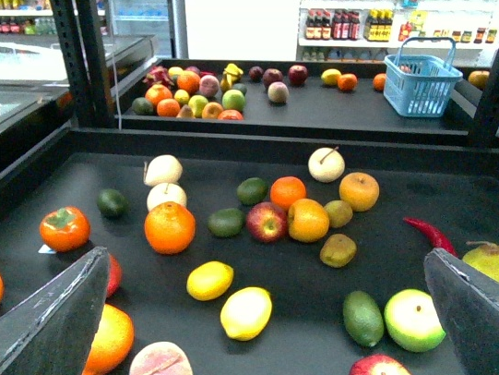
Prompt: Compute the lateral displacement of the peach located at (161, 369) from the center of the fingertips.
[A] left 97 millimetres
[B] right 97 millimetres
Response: A

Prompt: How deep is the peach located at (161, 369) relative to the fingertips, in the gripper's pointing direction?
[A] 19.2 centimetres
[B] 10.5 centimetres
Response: A

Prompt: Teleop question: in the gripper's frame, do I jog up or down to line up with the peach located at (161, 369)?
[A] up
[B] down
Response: B

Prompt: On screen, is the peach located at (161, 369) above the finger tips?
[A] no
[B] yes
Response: A

